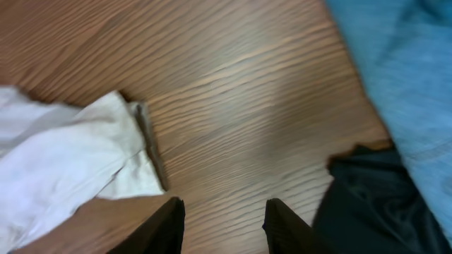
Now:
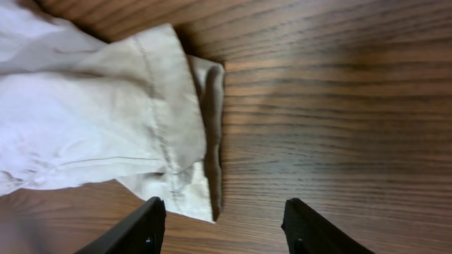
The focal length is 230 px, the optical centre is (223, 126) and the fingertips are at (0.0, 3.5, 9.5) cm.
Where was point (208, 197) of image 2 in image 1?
[154, 172]
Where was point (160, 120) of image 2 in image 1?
[116, 132]
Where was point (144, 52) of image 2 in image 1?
[103, 105]
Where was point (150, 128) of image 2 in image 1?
[112, 137]
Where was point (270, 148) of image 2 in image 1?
[179, 137]
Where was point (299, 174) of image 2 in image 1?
[197, 146]
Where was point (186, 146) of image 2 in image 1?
[133, 142]
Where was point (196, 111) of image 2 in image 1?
[135, 123]
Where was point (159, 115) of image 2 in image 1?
[115, 130]
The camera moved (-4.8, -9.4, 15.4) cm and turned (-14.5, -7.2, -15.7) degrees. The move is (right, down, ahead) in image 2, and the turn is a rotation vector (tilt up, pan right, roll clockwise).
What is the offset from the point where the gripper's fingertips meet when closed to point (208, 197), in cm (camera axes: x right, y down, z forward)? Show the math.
In image 1: (154, 172)
Lens distortion: small
Without the rotation = (154, 172) rotated by (14.5, 7.2, 15.7) degrees = (183, 98)
Shift in y = 98 - 197 = -99 px
Pixels from centre = 98 - 126 = -28 px
Depth = (focal length × move down - pixels from centre × move ahead) / shift = (230 × (-9.4) - (-28) × 15.4) / (-99) = (-2162 - (-431.2)) / (-99) = -1730.8 / (-99) = 17.5 cm
Right of the camera = (x - centre x) × depth / focal length = (208 - 223) × 17.5 / 230 = -1.1 cm
Down from the camera = (y - centre y) × depth / focal length = (197 - 126) × 17.5 / 230 = 5.4 cm
Offset = (right, down, depth) - fingertips = (-1.1, 5.4, 17.5) - (0.0, 3.5, 9.5) = (-1.1, 1.9, 8.0) cm
If I closed now, would that point be between the fingertips? no
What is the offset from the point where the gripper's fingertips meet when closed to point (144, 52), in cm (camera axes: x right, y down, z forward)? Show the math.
In image 1: (103, 105)
Lens distortion: small
Without the rotation = (103, 105) rotated by (14.5, 7.2, 15.7) degrees = (148, 18)
Shift in y = 18 - 52 = -34 px
Pixels from centre = 18 - 126 = -108 px
Depth = (focal length × move down - pixels from centre × move ahead) / shift = (230 × (-9.4) - (-108) × 15.4) / (-34) = (-2162 - (-1663.2)) / (-34) = -498.8 / (-34) = 14.7 cm
Right of the camera = (x - centre x) × depth / focal length = (144 - 223) × 14.7 / 230 = -5.0 cm
Down from the camera = (y - centre y) × depth / focal length = (52 - 126) × 14.7 / 230 = -4.7 cm
Offset = (right, down, depth) - fingertips = (-5.0, -4.7, 14.7) - (0.0, 3.5, 9.5) = (-5.0, -8.2, 5.2) cm
If I closed now, would that point be between the fingertips? no
